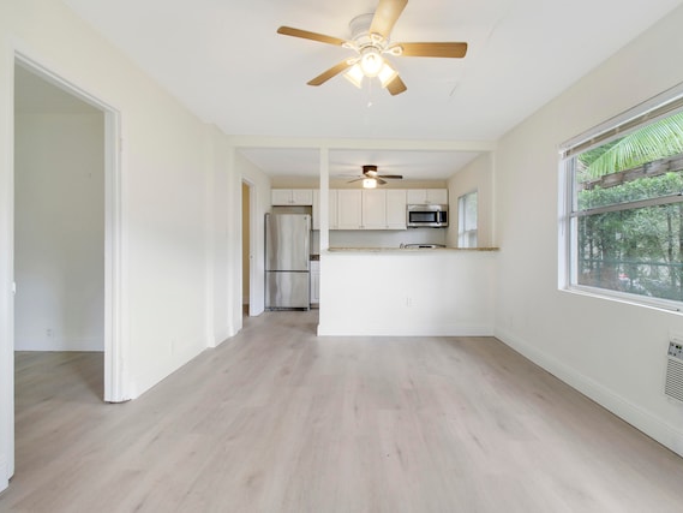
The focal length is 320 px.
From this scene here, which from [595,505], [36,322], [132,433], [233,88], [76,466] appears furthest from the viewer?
[36,322]

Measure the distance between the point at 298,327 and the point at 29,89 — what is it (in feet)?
11.2

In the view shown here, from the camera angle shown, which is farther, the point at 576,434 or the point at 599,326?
the point at 599,326

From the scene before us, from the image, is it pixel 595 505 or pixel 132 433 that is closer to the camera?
pixel 595 505

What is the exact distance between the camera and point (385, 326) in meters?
3.88

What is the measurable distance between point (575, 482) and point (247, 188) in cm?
516

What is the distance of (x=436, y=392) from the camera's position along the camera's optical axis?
2.35m

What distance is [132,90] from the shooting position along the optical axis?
91.6 inches

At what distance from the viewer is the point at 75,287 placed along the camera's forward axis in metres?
3.30

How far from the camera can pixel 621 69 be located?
6.49ft

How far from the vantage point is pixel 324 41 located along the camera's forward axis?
1.71 metres

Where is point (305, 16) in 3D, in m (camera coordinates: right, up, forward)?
(-0.20, 1.33, 1.81)

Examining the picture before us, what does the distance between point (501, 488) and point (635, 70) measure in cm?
241

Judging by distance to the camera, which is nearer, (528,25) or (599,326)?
(528,25)

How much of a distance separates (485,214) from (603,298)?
7.01 feet

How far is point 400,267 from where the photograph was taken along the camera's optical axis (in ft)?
12.8

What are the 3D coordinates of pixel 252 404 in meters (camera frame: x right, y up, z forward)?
(-0.59, -0.99, 2.20)

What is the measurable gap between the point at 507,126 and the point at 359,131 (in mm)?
1543

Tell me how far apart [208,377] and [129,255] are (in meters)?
1.13

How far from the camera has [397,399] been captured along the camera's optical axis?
7.38ft

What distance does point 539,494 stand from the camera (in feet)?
4.48

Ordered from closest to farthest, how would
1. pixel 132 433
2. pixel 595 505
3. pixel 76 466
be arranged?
pixel 595 505 < pixel 76 466 < pixel 132 433

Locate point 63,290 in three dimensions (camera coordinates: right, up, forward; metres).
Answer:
(-2.75, -0.33, 3.30)
